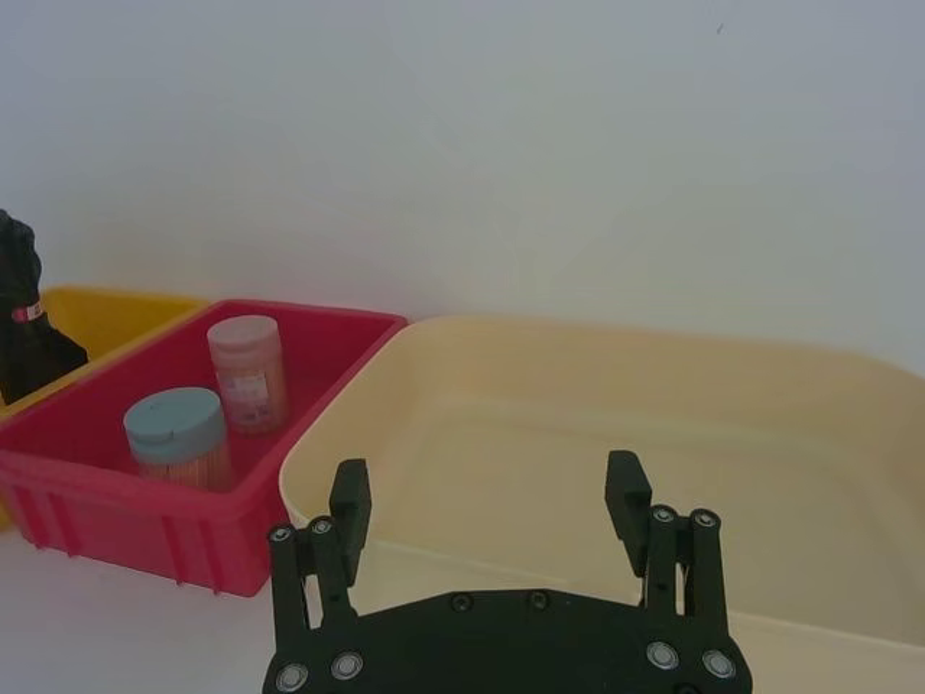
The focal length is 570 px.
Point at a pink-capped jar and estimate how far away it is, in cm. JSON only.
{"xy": [246, 346], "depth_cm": 39.8}
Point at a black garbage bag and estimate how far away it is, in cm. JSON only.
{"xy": [36, 354], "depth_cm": 43.8}
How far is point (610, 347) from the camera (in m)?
0.43
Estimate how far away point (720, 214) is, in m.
0.38
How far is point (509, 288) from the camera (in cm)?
45.2
